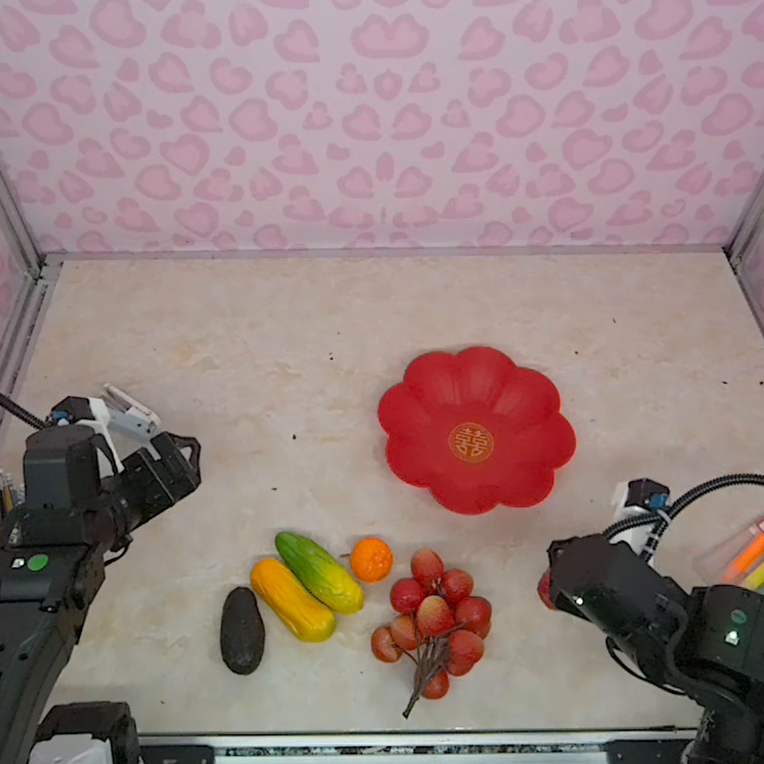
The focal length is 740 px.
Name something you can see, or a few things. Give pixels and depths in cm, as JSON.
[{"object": "red lychee bunch fake fruit", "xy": [438, 624], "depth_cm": 76.6}]
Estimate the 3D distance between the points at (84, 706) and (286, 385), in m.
0.49
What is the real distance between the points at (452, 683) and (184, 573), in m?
0.34
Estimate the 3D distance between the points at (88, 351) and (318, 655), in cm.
56.6
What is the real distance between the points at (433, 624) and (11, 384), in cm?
71.1
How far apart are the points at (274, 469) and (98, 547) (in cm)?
39.0
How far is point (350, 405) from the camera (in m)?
1.05
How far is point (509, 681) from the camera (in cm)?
81.4
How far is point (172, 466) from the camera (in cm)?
73.8
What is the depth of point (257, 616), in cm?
83.6
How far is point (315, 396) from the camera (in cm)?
106.0
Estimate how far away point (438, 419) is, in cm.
103.2
